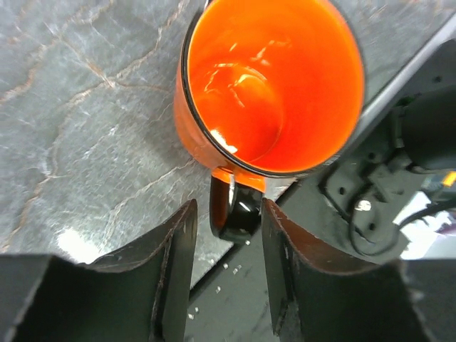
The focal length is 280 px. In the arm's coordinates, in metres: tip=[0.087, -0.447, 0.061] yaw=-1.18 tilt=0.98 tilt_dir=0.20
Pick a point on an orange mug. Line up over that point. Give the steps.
Orange mug: pixel (269, 89)
Where the gripper would land: (228, 206)
Error right in the picture ~ 0.034 m
Error up in the picture ~ 0.076 m
Picture right, in the arm's axes = (cos(yaw), sin(yaw)) = (cos(-1.18), sin(-1.18)) = (0.381, -0.925)
Picture up, in the arm's axes = (-sin(yaw), cos(yaw)) = (0.925, 0.381)
Move = error right * picture right + error up * picture up = 0.034 * (0.381, -0.925) + 0.076 * (0.925, 0.381) = (0.083, -0.002) m
Goal = tip + move = (0.087, -0.447) + (0.083, -0.002) = (0.170, -0.449) m
Length of the move = sqrt(0.083**2 + (-0.002)**2) = 0.083 m
Lined up before moving (within 0.02 m)? 0.083 >= 0.02, so no
